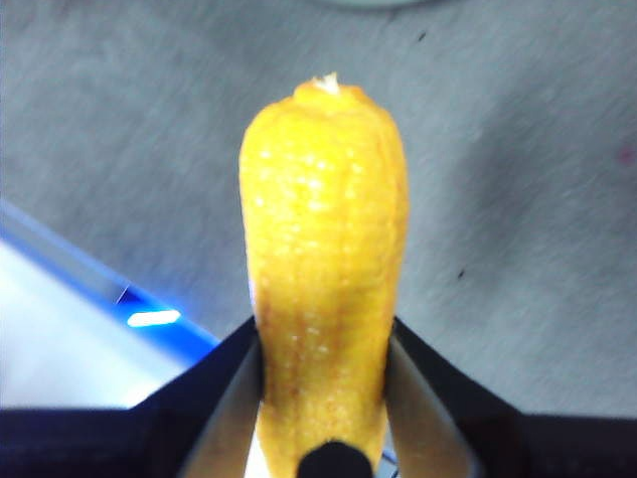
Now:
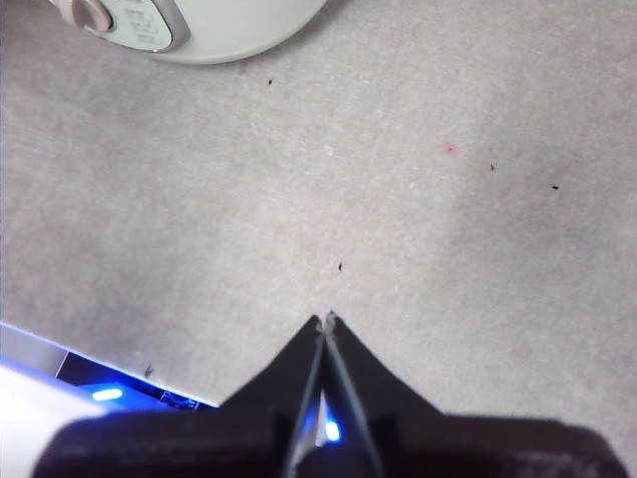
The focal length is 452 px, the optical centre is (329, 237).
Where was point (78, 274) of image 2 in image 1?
[183, 226]
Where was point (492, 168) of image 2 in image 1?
out of view
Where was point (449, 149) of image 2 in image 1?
[624, 155]
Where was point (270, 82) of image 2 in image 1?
[421, 37]
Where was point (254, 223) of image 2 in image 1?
hidden
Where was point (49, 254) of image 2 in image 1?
[155, 200]
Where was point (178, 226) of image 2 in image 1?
hidden
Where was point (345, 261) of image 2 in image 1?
[471, 266]
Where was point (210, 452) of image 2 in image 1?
on the gripper
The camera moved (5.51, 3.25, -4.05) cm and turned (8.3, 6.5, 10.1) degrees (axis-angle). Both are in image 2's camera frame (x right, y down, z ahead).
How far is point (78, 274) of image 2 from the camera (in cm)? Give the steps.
Same point in image 1: (183, 226)
Lens distortion: small
With the camera's turn undone = (183, 226) rotated by (-8.3, -6.5, -10.1) degrees = (128, 325)
Disparity in y = 325 − 274 = 51 px
Pixels from centre = 325 − 237 = 88 px
Depth = (focal length × move down − pixels from centre × move ahead) / disparity = (452 × 3.25 − 88 × (-4.05)) / 51 = (1469 − (-356.4)) / 51 = 1825.4 / 51 = 35.8 cm
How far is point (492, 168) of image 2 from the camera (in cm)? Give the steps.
Same point in image 1: out of view, so can't triangulate
Depth ≈ 37.3 cm
